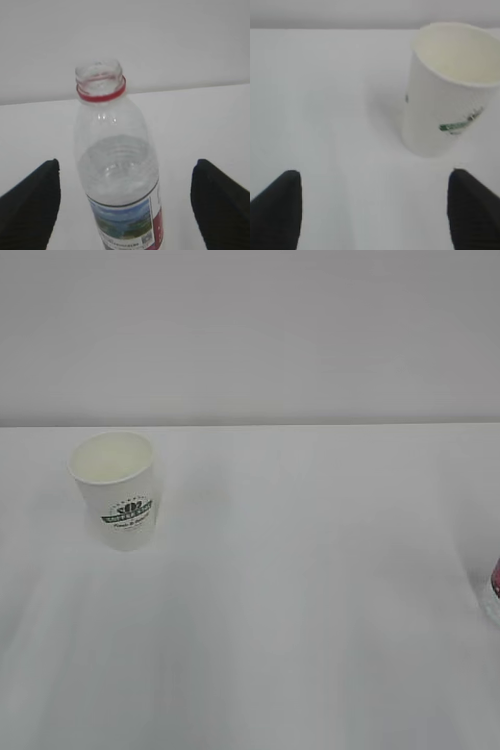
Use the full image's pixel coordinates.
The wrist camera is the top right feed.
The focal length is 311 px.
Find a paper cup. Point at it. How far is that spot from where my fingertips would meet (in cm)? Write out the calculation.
Where the fingertips would meet: at (375, 193), depth ≈ 12.0 cm
Paper cup: at (451, 89), depth ≈ 23.2 cm
Forward = object depth - fingertip depth = 23.2 - 12.0 = 11.2 cm
Right of the fingertips ≈ 5.9 cm
Down from the fingertips ≈ -4.7 cm
Total distance = √(forward² + right² + down²) = √(11.2² + 5.9² + (-4.7)²) = 13.5 cm
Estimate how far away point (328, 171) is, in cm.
29.2
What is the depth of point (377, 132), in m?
0.333
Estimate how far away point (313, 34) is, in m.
0.448
